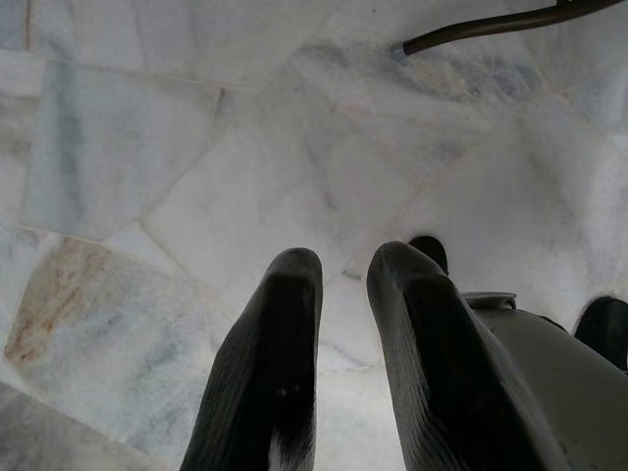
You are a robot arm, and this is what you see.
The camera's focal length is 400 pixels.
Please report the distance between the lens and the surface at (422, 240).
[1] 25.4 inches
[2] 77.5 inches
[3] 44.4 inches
1
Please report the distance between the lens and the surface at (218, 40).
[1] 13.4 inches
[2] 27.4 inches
2
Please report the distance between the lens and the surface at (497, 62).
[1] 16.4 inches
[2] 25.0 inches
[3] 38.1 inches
2
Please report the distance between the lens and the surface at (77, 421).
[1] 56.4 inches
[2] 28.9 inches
2
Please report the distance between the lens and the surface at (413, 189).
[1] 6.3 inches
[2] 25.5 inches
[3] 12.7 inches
2
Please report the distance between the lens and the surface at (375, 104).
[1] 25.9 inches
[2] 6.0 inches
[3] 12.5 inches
1
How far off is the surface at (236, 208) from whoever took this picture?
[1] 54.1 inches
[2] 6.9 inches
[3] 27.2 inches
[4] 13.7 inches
3
